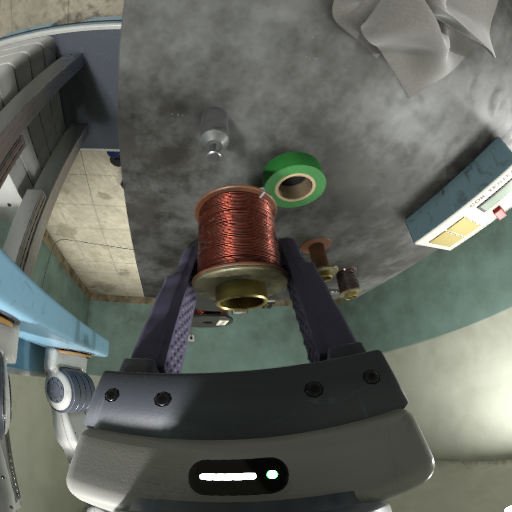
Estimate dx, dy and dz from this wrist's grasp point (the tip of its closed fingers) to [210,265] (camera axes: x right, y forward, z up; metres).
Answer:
(-0.011, -0.052, -0.006)

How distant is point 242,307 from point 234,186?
0.066 meters

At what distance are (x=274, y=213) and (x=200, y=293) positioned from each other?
0.217 feet

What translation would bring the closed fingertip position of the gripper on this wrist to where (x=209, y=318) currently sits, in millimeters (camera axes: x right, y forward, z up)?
(-69, 248, -109)

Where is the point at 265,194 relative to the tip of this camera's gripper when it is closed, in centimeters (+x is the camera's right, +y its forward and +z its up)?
(1.6, -3.1, 3.3)

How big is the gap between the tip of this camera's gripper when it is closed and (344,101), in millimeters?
150

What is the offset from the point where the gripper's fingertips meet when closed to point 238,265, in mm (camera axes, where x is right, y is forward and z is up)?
(3, -59, -6)

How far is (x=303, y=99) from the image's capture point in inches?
6.61

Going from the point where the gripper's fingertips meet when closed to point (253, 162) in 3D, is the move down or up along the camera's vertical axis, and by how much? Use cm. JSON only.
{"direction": "up", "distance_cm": 8.7}

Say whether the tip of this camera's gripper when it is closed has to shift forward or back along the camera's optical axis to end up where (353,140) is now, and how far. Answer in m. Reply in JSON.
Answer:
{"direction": "forward", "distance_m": 0.039}

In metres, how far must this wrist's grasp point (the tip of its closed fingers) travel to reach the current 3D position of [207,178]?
0.110

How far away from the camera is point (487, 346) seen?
161.6 cm

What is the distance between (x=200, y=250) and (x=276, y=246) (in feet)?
0.130

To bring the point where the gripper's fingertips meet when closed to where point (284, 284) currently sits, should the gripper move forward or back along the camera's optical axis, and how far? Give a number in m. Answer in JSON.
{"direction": "back", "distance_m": 0.036}

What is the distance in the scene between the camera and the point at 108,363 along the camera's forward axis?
8.455 ft

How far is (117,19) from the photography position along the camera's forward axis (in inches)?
18.59

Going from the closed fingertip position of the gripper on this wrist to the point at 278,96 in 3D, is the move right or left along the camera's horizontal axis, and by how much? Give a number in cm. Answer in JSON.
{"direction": "right", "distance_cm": 2.8}

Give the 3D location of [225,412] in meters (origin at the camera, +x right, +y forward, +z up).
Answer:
(-0.007, 0.049, -0.035)

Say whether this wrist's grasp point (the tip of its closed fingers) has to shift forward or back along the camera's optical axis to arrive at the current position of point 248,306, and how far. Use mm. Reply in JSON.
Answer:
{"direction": "back", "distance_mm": 31}

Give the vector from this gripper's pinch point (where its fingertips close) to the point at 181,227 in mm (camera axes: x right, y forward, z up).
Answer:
(-84, 140, 35)
